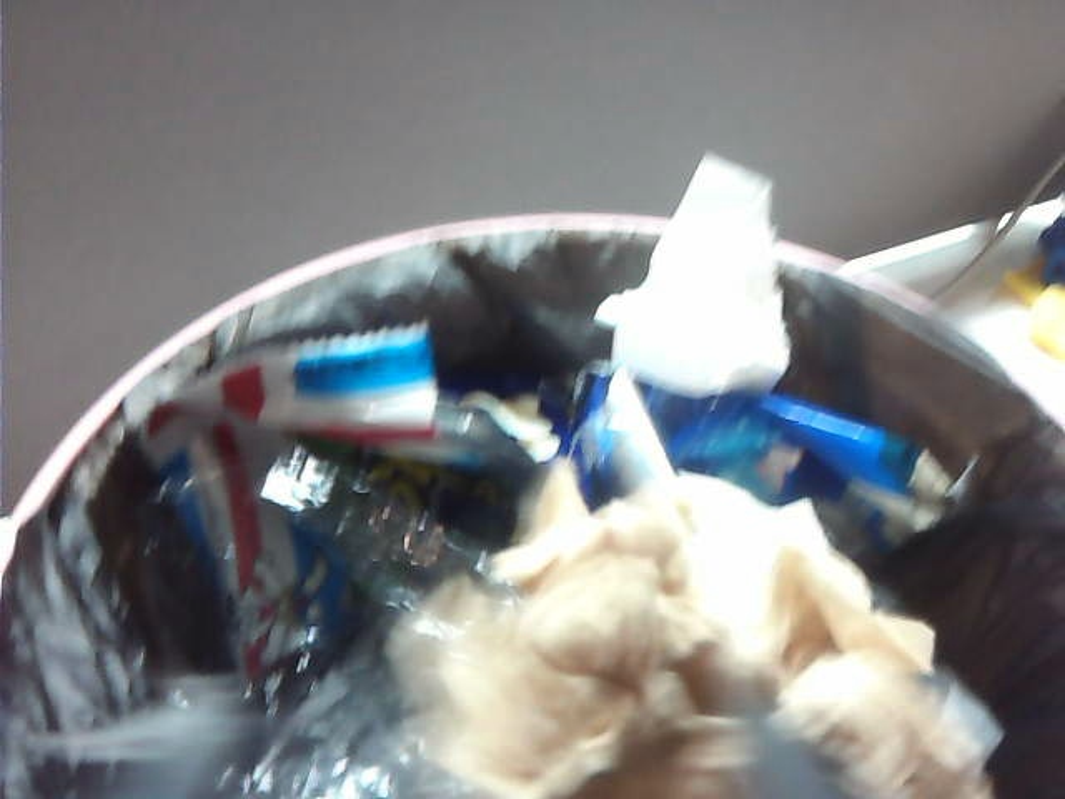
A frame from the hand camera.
Query: Does the white tissue surpass 0.9 inches in width? Answer in JSON.
Result: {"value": true}
Query: Camera distance of the can? (Unit: inches) Answer in JSON.
Result: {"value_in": 9}
Query: Let me know the depth of the white tissue. (Unit: inches) Answer in JSON.
Result: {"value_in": 9}
